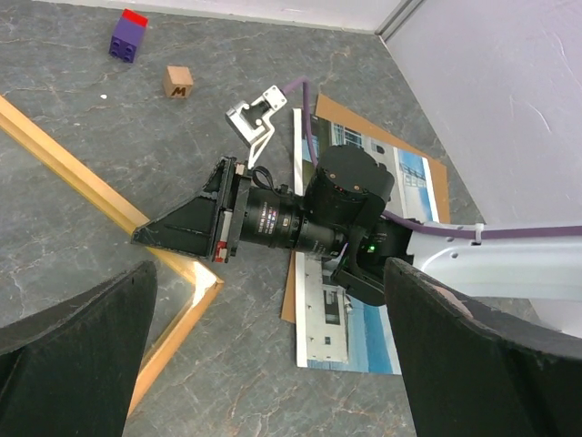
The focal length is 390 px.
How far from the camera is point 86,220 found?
1.330 ft

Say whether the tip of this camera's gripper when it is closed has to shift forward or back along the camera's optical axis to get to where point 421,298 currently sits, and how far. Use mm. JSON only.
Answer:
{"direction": "back", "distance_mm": 37}

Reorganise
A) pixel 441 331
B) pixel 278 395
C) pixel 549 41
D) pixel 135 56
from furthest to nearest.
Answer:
pixel 549 41 > pixel 135 56 > pixel 278 395 > pixel 441 331

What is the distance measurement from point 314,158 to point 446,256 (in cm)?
30.4

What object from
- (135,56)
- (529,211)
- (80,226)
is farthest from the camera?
(529,211)

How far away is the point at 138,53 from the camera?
1.729ft

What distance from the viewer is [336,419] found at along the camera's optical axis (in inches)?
18.06

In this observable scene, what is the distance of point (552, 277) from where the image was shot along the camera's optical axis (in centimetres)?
30.6

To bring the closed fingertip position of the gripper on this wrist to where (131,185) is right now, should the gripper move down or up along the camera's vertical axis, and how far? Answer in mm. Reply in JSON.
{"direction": "up", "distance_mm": 57}

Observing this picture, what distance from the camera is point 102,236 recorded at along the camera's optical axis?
40.8 cm

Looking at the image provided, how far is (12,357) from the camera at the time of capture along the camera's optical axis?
0.213 ft

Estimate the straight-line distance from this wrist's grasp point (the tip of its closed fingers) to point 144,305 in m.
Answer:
0.046

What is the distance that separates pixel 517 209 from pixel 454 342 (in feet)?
2.578

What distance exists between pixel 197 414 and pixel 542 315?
0.693 metres

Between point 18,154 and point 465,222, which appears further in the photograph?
point 465,222

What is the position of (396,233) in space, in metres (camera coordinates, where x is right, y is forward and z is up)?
(0.100, 0.383, -0.014)

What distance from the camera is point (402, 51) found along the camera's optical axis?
2.944 feet

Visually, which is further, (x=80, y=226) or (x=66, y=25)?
(x=66, y=25)

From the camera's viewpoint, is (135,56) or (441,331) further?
(135,56)

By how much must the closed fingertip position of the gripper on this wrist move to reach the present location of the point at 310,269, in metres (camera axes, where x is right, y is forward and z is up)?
(0.034, 0.374, -0.048)

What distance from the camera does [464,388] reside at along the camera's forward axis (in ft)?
0.289

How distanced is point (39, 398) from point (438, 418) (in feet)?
0.302

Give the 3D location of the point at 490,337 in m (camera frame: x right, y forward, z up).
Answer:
(0.040, 0.079, -0.024)

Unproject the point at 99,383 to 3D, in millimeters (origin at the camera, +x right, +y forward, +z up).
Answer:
(-49, 97, -42)

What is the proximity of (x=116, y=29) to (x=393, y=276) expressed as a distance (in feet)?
1.649

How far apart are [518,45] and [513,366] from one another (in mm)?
824

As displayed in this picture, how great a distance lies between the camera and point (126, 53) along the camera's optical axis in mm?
501
